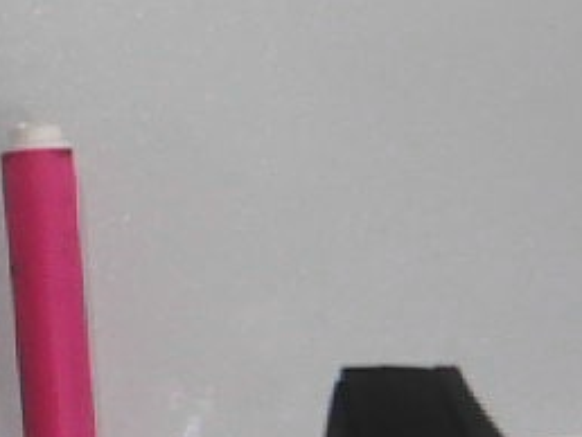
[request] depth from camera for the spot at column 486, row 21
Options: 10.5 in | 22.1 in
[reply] 10.5 in
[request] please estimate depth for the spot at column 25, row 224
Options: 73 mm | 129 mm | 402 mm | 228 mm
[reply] 228 mm
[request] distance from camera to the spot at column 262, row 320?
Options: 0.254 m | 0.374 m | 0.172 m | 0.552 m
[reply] 0.254 m
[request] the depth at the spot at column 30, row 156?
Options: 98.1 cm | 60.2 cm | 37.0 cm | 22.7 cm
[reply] 22.7 cm
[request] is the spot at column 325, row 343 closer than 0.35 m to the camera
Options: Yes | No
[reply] Yes
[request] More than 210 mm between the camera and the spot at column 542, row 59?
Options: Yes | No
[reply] Yes
